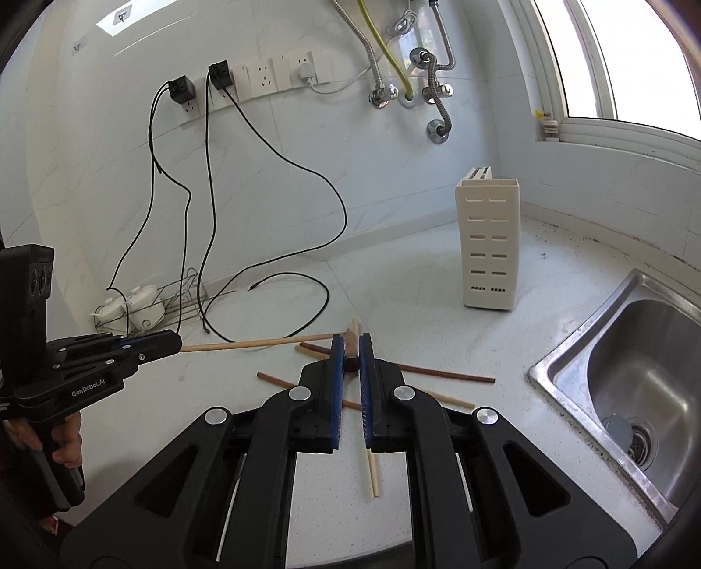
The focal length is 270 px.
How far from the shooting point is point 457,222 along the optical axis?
2.204ft

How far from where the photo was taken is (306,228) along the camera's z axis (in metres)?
0.596

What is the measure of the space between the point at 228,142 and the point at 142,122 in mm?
230

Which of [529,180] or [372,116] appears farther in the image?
[529,180]

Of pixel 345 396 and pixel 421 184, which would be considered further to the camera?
pixel 421 184

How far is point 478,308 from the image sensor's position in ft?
1.122

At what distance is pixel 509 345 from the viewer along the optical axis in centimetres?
26.7

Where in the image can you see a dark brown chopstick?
[352, 361]

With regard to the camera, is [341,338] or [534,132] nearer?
[341,338]

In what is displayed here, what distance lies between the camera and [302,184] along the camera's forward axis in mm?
556

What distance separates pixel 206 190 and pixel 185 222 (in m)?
0.087

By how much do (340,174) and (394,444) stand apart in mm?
573

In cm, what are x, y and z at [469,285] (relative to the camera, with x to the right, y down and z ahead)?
(16.0, 1.2, 33.1)

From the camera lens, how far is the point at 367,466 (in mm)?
186

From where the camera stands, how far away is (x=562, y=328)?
0.256 meters

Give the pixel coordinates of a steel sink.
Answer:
[635,372]

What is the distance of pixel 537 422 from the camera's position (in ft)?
0.561

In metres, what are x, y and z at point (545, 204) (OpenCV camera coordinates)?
(0.520, -0.190, 0.554)

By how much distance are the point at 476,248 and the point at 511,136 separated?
534 millimetres
